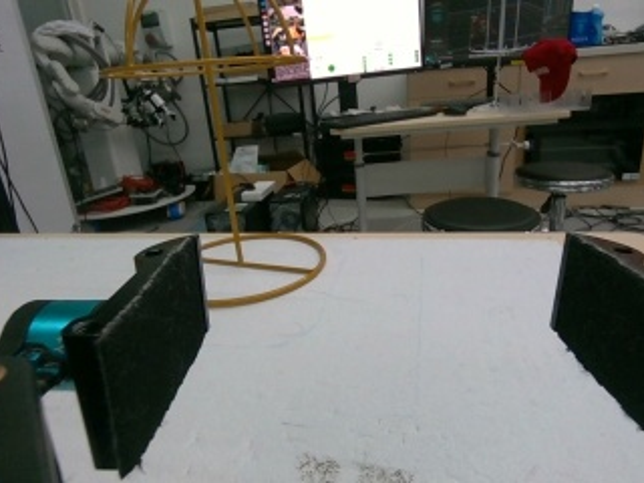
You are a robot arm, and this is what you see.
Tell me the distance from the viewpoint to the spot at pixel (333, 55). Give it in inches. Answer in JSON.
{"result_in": 66.5}
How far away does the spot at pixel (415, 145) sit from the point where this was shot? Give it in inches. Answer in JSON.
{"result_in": 103.4}
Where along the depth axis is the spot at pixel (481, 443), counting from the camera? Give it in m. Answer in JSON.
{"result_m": 0.195}
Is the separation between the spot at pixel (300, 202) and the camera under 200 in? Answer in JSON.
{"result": true}
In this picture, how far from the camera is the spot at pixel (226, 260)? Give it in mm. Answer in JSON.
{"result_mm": 423}
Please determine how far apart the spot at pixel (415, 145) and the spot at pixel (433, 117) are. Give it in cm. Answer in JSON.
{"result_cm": 111.7}
